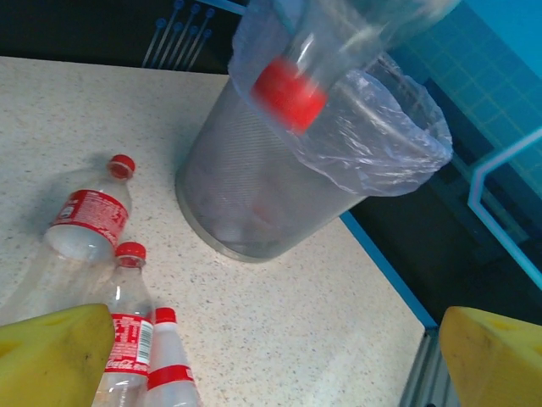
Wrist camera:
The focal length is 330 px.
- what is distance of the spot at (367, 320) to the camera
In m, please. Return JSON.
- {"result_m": 0.565}
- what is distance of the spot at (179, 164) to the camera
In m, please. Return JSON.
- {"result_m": 0.510}
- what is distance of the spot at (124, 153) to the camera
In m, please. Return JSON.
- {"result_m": 0.457}
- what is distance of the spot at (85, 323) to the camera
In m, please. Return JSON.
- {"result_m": 0.081}
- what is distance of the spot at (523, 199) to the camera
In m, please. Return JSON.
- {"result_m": 0.571}
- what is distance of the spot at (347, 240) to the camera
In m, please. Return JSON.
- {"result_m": 0.674}
